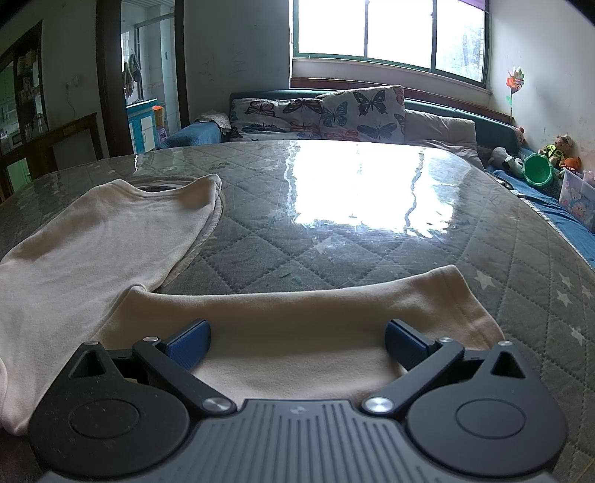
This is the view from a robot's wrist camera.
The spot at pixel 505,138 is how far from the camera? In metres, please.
The spot at pixel 505,138 sits about 1.572 m away.
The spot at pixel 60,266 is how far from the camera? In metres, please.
The spot at pixel 60,266 sits about 0.204 m away.
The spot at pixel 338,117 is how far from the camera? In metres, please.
The spot at pixel 338,117 sits about 1.544 m away.
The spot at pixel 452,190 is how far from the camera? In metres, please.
The spot at pixel 452,190 sits about 0.338 m away.
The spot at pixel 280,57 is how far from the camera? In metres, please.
The spot at pixel 280,57 sits about 1.549 m away.
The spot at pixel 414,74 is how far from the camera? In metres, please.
The spot at pixel 414,74 sits about 1.982 m away.
